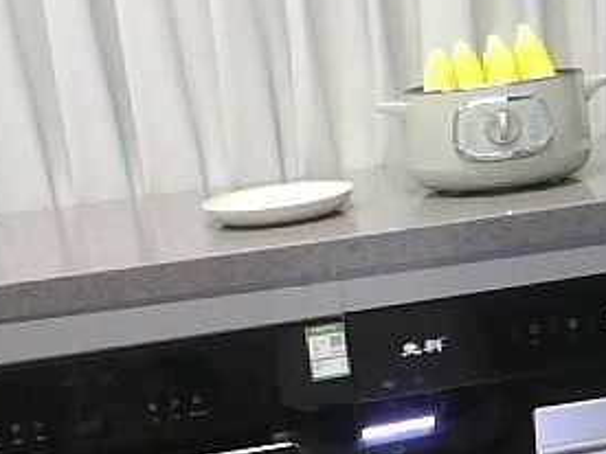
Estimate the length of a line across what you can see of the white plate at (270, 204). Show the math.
Physical span ≈ 17.1 cm
Opposite edges: (210, 212), (347, 195)
Span in pixels = √((347 − 210)² + (212 − 195)²) = 138 px
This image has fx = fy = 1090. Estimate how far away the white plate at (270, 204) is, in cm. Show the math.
Distance from the camera = focal length × physical span / span in pixels = 1090 × 17.1 / 138 = 135.1 cm
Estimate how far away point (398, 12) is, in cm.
179.6
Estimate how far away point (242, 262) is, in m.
1.21
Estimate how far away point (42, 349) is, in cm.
121.2
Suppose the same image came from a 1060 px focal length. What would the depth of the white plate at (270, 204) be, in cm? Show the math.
Distance from the camera = focal length × physical span / span in pixels = 1060 × 17.1 / 138 = 131.3 cm
